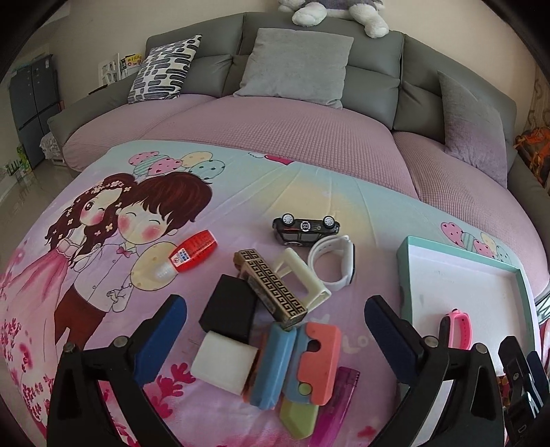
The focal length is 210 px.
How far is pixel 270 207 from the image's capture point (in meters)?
0.27

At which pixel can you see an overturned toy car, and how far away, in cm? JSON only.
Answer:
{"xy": [306, 229], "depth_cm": 21.7}

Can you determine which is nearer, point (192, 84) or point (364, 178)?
point (364, 178)

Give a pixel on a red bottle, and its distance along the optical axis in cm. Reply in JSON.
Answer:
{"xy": [193, 251], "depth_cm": 20.3}

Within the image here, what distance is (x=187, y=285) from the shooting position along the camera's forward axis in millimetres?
197

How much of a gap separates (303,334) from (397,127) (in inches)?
36.21

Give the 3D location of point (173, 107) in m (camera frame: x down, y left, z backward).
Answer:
(-0.523, 0.405, -0.666)

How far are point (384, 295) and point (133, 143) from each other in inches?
23.69

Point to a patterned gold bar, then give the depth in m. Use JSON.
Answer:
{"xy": [272, 287], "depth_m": 0.161}

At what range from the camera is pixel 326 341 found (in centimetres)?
15.2

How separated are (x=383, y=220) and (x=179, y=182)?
30.5cm

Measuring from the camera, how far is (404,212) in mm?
284

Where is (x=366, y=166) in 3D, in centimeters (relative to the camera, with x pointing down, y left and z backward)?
(-14.5, -19.0, -38.7)

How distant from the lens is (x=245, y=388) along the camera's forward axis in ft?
0.41

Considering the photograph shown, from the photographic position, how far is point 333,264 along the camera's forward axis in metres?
0.22

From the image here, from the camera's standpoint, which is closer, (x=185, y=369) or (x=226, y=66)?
(x=185, y=369)

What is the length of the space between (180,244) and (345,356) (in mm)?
208

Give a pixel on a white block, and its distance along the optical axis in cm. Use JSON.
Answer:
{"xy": [223, 361], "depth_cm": 13.4}

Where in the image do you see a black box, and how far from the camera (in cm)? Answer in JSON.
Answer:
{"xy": [229, 308], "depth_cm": 16.2}

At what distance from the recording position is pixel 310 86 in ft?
1.98

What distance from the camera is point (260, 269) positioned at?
17.6cm

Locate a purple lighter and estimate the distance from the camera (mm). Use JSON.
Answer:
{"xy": [335, 409], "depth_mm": 122}

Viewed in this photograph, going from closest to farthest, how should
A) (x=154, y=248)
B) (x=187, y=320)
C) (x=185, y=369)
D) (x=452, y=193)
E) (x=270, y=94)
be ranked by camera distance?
(x=185, y=369) → (x=187, y=320) → (x=154, y=248) → (x=452, y=193) → (x=270, y=94)
